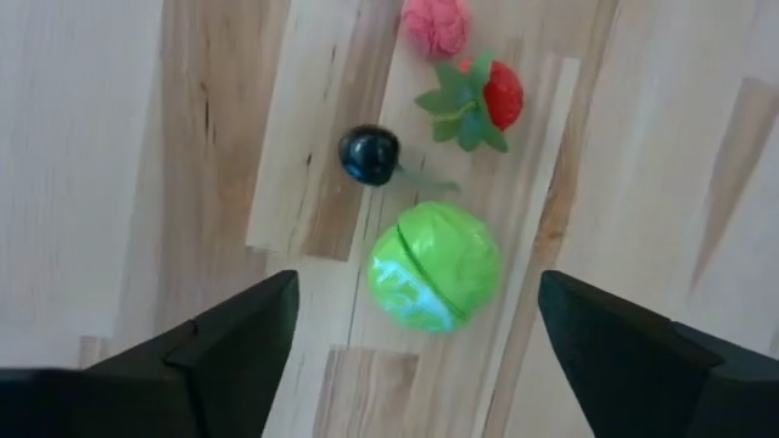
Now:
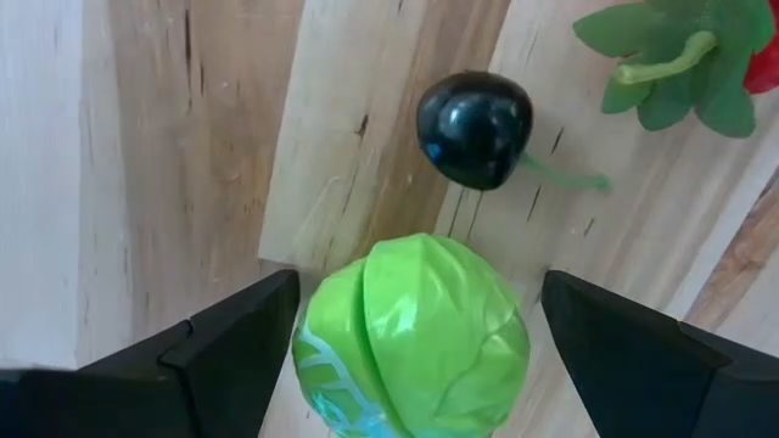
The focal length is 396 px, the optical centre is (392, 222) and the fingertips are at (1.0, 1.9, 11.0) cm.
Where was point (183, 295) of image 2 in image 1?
[194, 273]
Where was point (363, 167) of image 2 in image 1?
[310, 184]
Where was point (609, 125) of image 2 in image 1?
[450, 150]
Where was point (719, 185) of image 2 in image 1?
[524, 184]
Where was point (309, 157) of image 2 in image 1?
[277, 180]
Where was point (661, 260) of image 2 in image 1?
[502, 234]
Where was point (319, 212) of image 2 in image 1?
[284, 213]
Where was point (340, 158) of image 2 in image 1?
[296, 180]
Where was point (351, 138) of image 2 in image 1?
[302, 167]
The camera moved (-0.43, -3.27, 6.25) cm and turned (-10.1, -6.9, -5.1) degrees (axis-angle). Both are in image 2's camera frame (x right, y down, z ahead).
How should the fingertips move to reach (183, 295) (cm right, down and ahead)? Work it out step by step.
In image 1: (194, 273)
Lens distortion: small
With the camera's turn undone = (194, 273) rotated by (10.1, 6.9, 5.1) degrees = (251, 187)
Shift in y = 187 - 295 = -108 px
Pixels from centre = 187 - 222 = -35 px
Depth = (focal length × move down - pixels from centre × move ahead) / shift = (396 × (-3.27) - (-35) × 6.25) / (-108) = (-1294.92 - (-218.75)) / (-108) = -1076.17 / (-108) = 10.0 cm
Right of the camera = (x - centre x) × depth / focal length = (183 - 392) × 10.0 / 396 = -5.3 cm
Down from the camera = (y - centre y) × depth / focal length = (295 - 222) × 10.0 / 396 = 1.8 cm
From the fingertips = (right, down, depth) - fingertips = (-5.3, 1.8, 10.0) - (1.0, 1.9, 11.0) = (-6.3, -0.1, -1.0) cm
Would closing now pinch that exact spot? no
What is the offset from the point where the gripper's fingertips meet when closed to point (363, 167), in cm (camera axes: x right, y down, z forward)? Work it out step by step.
In image 1: (310, 184)
Lens distortion: small
With the camera's turn undone = (310, 184) rotated by (10.1, 6.9, 5.1) degrees = (364, 108)
Shift in y = 108 - 167 = -59 px
Pixels from centre = 108 - 222 = -114 px
Depth = (focal length × move down - pixels from centre × move ahead) / shift = (396 × (-3.27) - (-114) × 6.25) / (-59) = (-1294.92 - (-712.5)) / (-59) = -582.42 / (-59) = 9.9 cm
Right of the camera = (x - centre x) × depth / focal length = (363 - 392) × 9.9 / 396 = -0.7 cm
Down from the camera = (y - centre y) × depth / focal length = (167 - 222) × 9.9 / 396 = -1.4 cm
From the fingertips = (right, down, depth) - fingertips = (-0.7, -1.4, 9.9) - (1.0, 1.9, 11.0) = (-1.7, -3.3, -1.1) cm
Would closing now pinch that exact spot? no
